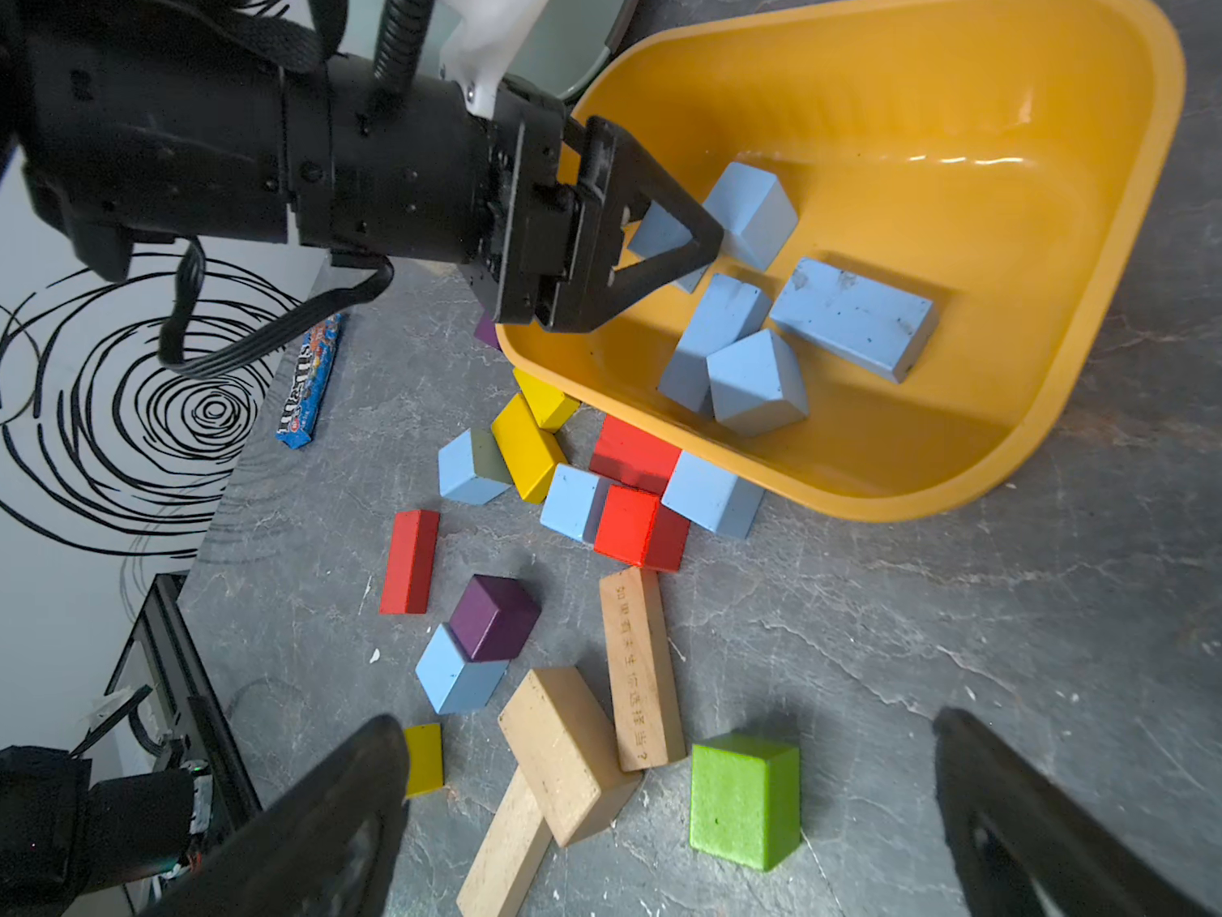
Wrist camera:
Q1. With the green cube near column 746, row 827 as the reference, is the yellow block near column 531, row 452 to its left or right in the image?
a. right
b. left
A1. b

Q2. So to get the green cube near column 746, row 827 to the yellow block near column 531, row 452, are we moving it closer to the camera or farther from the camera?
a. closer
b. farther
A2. b

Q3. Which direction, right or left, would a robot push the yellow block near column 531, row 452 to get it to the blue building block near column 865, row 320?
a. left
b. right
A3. b

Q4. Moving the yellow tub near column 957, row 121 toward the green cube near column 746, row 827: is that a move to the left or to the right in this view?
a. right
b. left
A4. b

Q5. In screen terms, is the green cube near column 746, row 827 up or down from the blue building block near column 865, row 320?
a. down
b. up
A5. a

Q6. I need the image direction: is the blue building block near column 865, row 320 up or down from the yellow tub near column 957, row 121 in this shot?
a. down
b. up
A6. a

